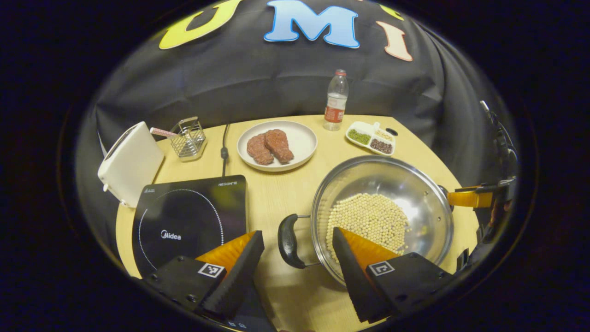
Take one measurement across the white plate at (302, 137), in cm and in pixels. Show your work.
Actual size ~ 21.7 cm
Edges: (237, 149), (317, 142)
Apparent size = sqrt((317 - 237)**2 + (149 - 142)**2) = 80 px
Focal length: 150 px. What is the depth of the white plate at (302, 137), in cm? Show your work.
Distance = focal length * actual size / apparent size = 150 * 21.7 / 80 = 40.7 cm
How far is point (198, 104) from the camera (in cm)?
40.1
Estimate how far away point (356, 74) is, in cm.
41.7
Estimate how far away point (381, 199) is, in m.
0.276
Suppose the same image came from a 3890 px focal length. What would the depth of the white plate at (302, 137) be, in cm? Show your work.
Distance = focal length * actual size / apparent size = 3890 * 21.7 / 80 = 1055.2 cm
